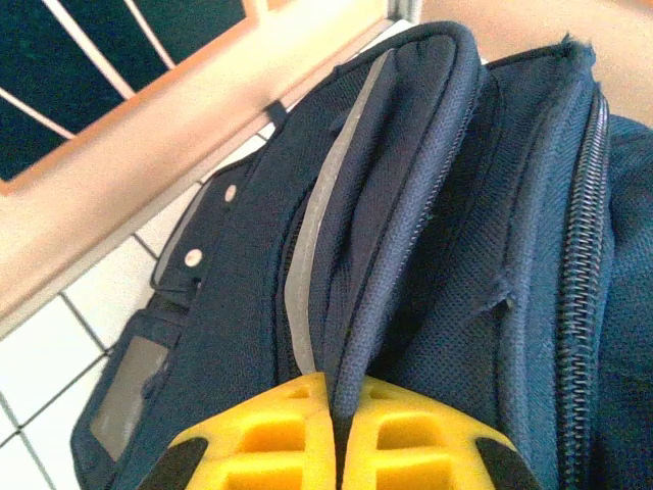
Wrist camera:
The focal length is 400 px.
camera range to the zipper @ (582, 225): 9 centimeters
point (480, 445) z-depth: 6 centimeters
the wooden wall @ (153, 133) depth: 46 centimeters
